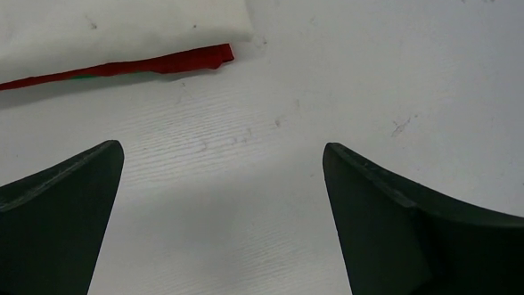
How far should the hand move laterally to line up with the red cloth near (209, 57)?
Left 1.9 centimeters.
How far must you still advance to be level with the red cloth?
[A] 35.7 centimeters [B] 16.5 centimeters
[B] 16.5 centimeters
